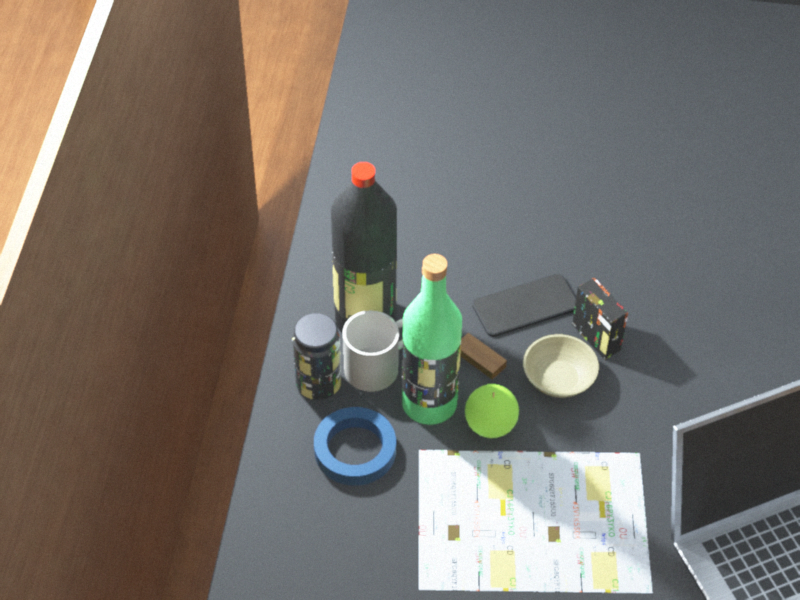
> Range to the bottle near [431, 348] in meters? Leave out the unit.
2.08
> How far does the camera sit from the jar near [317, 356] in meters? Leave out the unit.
2.15
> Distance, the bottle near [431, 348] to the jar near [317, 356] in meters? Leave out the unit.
0.17
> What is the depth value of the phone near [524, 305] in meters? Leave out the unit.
2.33
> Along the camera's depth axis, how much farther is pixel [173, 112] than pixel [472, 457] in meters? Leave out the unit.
0.35
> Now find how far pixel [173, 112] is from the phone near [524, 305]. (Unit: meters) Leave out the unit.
0.65
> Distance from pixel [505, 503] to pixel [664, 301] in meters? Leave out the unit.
0.42
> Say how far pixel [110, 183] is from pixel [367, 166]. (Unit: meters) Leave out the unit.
0.38
